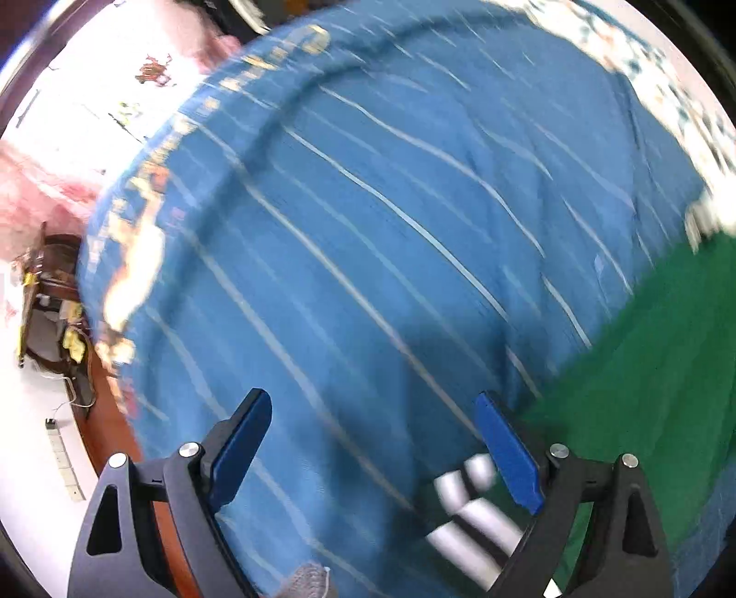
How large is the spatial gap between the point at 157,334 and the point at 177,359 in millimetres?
36

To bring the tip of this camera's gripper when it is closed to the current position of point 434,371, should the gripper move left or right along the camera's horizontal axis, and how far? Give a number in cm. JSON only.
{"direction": "right", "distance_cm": 4.0}

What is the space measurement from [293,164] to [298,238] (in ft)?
0.25

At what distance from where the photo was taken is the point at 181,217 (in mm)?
219

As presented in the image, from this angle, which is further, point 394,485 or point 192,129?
point 192,129

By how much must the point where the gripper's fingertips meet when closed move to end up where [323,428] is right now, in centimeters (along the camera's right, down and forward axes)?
(-3.1, 4.1, 4.2)

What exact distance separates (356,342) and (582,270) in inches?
7.14

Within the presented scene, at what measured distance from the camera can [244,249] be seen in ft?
0.68

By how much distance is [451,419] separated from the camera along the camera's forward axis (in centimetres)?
16.7

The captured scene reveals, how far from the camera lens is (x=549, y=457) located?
0.07 metres

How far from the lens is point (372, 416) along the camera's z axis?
0.560 ft

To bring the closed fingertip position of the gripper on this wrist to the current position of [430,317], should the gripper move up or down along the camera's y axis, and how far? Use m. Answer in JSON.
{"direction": "up", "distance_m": 0.031}

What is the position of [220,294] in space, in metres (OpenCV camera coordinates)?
(-0.119, -0.014, 0.202)

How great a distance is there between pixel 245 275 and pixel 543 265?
0.22 metres

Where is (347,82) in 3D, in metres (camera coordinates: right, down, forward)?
(-0.024, -0.240, 0.222)

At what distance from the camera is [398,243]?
191mm

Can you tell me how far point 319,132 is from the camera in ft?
0.71

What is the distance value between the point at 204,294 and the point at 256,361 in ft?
0.25

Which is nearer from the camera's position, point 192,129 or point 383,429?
point 383,429

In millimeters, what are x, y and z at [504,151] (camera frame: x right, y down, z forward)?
(114, -138, 193)

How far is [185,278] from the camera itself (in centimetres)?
20.7

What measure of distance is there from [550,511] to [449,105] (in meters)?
0.29

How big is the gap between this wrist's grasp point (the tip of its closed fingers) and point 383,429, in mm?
55

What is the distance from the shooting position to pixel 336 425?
6.77 inches
